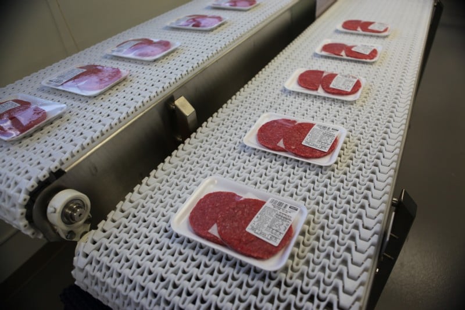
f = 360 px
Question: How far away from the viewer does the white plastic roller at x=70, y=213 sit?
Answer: Approximately 60.5 centimetres

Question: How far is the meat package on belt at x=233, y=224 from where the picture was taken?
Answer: Approximately 58.2 centimetres

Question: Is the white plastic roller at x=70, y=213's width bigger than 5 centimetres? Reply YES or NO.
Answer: YES

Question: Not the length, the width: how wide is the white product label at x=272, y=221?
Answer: Approximately 5.7 centimetres

